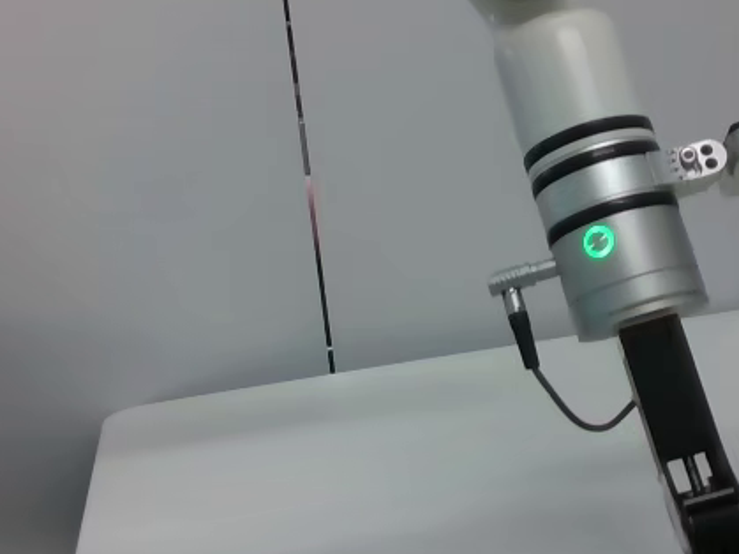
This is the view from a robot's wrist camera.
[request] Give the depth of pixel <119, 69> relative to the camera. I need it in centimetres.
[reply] 87.9 centimetres
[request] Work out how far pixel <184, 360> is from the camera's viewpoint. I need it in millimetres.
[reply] 941 millimetres
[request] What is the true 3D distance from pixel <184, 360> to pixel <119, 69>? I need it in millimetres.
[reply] 250 millimetres
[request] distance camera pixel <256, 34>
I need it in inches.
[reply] 35.0 inches
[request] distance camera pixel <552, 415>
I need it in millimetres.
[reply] 770 millimetres
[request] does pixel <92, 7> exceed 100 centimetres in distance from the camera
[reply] No
